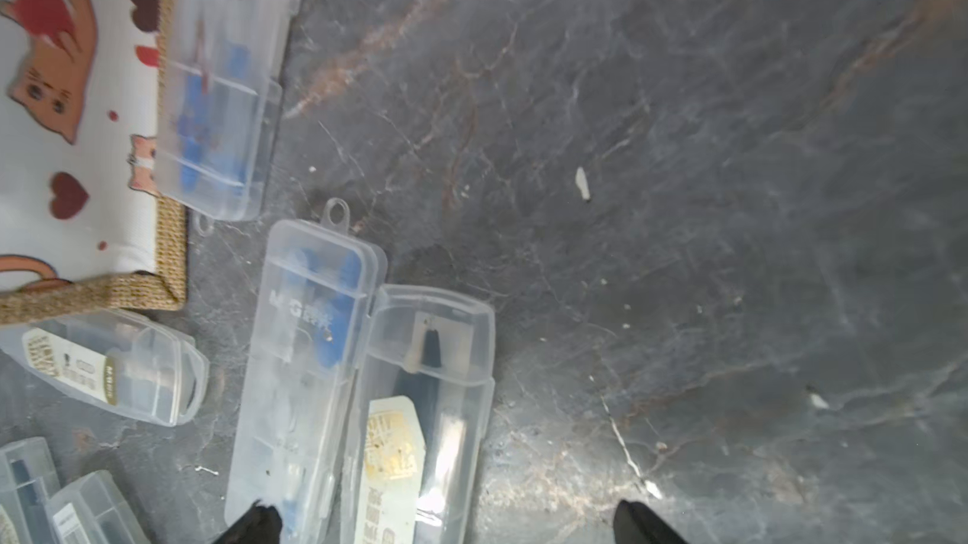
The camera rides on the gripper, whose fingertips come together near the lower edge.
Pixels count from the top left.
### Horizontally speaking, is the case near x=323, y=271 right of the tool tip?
No.

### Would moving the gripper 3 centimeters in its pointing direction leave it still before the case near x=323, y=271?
Yes.

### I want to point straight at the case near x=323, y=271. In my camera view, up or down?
Up.

